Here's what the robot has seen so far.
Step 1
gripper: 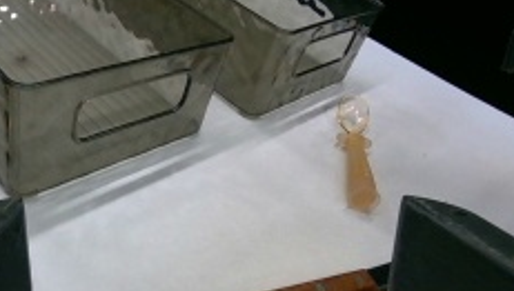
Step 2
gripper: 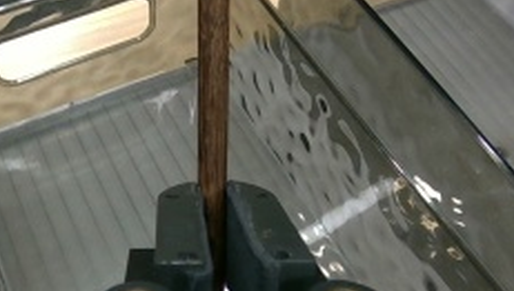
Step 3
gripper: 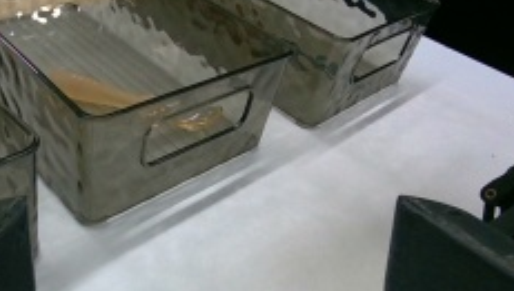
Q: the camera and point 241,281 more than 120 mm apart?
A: Yep
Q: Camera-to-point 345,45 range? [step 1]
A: About 446 mm
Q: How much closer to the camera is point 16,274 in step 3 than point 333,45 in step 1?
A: 349 mm
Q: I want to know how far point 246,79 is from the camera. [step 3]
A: About 287 mm
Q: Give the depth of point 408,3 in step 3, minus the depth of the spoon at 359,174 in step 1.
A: 102 mm
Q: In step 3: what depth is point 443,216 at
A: About 88 mm
